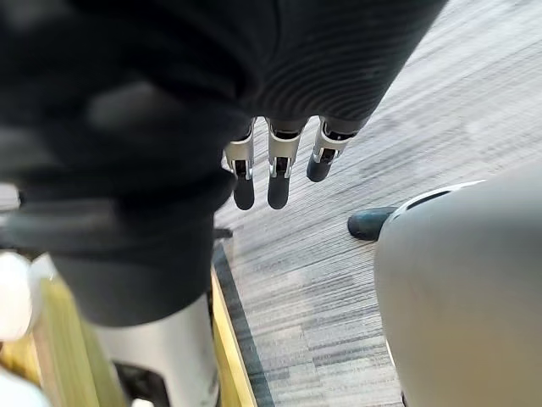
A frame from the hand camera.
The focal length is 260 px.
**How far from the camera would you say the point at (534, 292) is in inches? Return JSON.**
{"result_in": 3.4}

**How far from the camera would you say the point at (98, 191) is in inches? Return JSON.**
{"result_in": 1.8}

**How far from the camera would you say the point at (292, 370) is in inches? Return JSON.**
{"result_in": 24.4}

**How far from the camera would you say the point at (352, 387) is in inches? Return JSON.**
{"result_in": 22.1}

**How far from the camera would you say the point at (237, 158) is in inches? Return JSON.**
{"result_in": 5.4}

